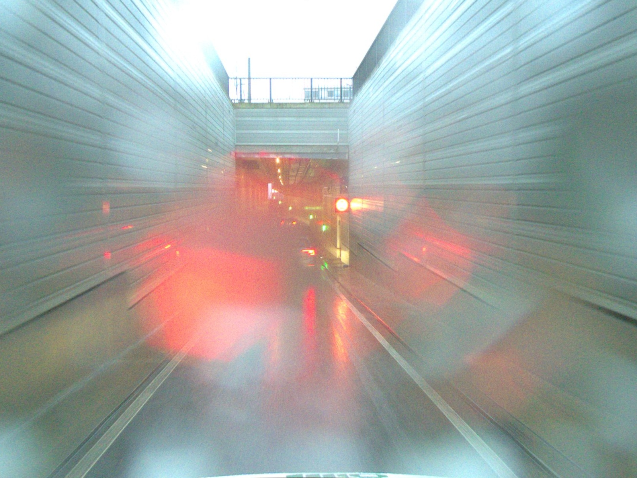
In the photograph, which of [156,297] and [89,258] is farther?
[156,297]

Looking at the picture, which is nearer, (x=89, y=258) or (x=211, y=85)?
(x=89, y=258)

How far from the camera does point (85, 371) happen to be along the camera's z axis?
6478 millimetres

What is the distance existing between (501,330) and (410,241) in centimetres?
604

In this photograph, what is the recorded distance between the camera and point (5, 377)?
4689 mm

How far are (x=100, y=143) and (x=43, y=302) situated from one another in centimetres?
238

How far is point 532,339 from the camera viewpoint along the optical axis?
743cm

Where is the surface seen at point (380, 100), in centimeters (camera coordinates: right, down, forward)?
(178, -382, 1857)

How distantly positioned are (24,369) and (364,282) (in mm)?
15993

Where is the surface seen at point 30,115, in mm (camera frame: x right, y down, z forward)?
(-2336, -955, 5155)

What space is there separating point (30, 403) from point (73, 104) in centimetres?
273

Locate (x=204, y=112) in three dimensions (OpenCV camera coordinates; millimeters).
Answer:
(-2938, -3081, 16410)

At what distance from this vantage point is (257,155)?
89.8ft

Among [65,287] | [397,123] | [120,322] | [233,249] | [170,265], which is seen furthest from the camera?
[233,249]

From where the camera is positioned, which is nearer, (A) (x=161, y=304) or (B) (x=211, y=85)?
(A) (x=161, y=304)

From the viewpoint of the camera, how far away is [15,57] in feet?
16.0

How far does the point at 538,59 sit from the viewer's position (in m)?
7.02

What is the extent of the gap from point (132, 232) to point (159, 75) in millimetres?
3081

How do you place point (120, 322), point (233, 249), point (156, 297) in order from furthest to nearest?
point (233, 249) → point (156, 297) → point (120, 322)

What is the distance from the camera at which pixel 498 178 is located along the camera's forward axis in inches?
332

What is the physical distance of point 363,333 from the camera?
10418 mm

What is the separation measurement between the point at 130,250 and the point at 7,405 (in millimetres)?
3961

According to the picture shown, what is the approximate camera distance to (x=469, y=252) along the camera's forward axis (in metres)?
9.82
